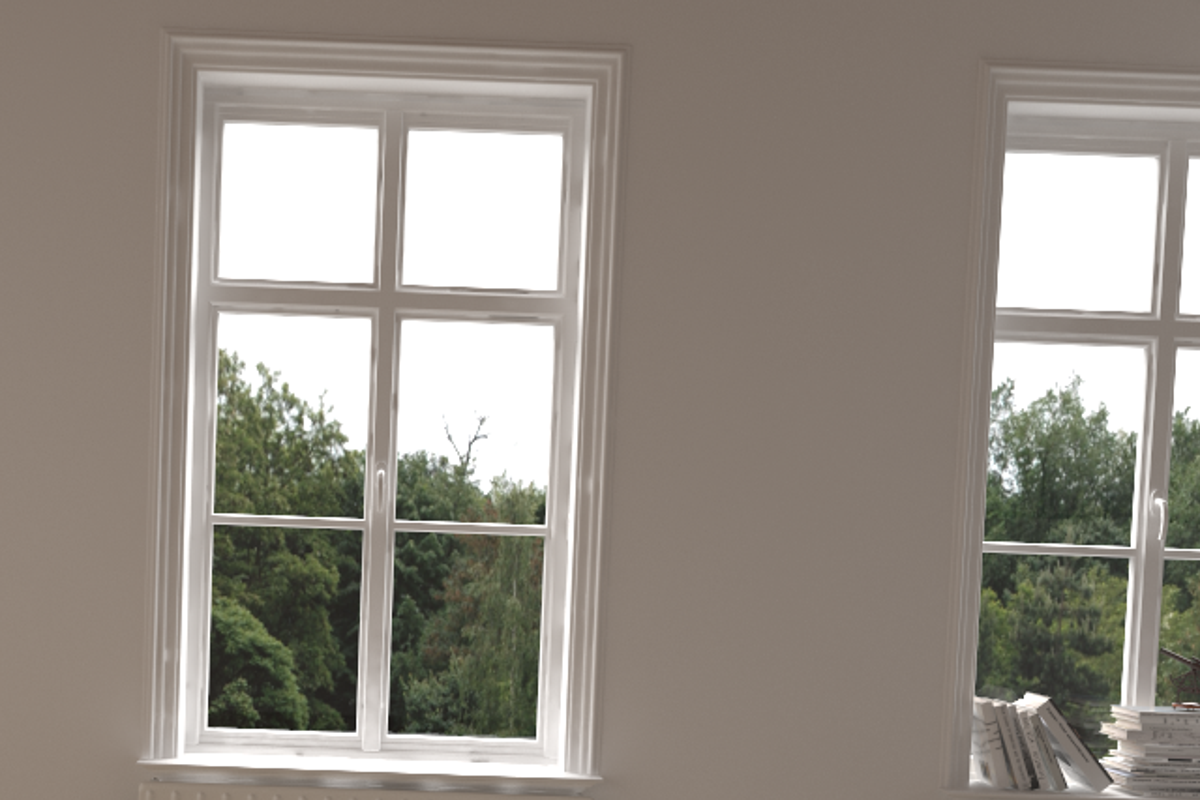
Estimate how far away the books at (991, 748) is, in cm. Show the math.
Edges: (978, 696), (1002, 789)
Real size ≈ 26.3 cm
Size in pixels = sqrt((1002 - 978)^2 + (789 - 696)^2) = 96 px
Focal length ≈ 1660 px
Distance = focal length * real size / size in pixels = 1660 * 26.3 / 96 = 454.8 cm
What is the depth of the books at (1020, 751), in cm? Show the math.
Edges: (1004, 701), (1028, 789)
Real size ≈ 25.2 cm
Size in pixels = sqrt((1028 - 1004)^2 + (789 - 701)^2) = 91 px
Distance = focal length * real size / size in pixels = 1660 * 25.2 / 91 = 459.7 cm
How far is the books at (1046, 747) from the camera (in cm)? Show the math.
Edges: (1031, 711), (1058, 791)
Real size ≈ 23.1 cm
Size in pixels = sqrt((1058 - 1031)^2 + (791 - 711)^2) = 84 px
Distance = focal length * real size / size in pixels = 1660 * 23.1 / 84 = 456.5 cm
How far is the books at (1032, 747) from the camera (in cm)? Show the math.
Edges: (1015, 704), (1047, 790)
Real size ≈ 25.3 cm
Size in pixels = sqrt((1047 - 1015)^2 + (790 - 704)^2) = 92 px
Distance = focal length * real size / size in pixels = 1660 * 25.3 / 92 = 456.5 cm
